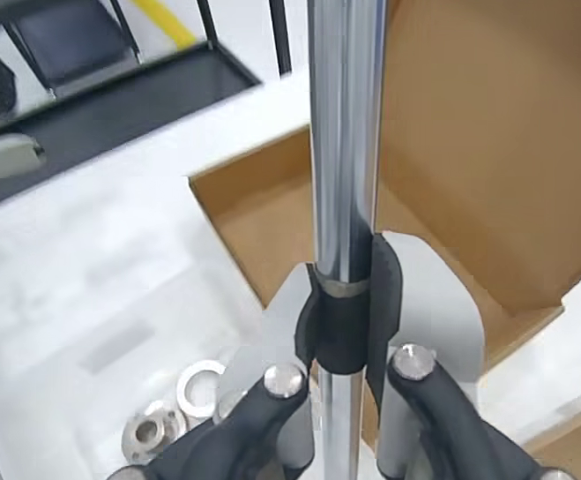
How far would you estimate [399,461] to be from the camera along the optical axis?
0.285ft

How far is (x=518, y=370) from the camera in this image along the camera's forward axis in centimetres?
36.4

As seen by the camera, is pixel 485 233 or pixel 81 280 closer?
pixel 485 233

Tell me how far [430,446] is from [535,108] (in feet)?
1.071

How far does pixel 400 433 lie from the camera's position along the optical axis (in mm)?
84

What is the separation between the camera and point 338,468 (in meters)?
0.156

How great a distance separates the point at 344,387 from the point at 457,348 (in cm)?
5.8

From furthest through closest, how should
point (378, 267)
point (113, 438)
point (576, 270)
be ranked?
point (113, 438) → point (576, 270) → point (378, 267)

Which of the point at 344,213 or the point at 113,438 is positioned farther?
the point at 113,438

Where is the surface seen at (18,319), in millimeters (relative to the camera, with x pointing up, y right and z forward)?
(-78, -258, 449)

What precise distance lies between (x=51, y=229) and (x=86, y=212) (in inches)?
1.53

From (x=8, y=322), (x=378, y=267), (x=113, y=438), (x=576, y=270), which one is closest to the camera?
(x=378, y=267)

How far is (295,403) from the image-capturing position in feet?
0.274

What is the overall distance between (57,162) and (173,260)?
52.9 centimetres

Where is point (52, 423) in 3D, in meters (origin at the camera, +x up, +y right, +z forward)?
(-0.155, -0.199, 0.389)

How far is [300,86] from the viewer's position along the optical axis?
0.601 m

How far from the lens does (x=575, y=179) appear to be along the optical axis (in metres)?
0.295

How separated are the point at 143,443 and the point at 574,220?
39.5 cm

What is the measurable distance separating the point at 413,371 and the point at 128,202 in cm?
48.7

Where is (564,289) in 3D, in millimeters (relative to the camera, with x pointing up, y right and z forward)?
(-43, 226, 317)

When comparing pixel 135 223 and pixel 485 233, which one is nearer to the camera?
pixel 485 233

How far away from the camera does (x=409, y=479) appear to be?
8.5cm

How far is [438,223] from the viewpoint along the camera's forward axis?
42.8cm
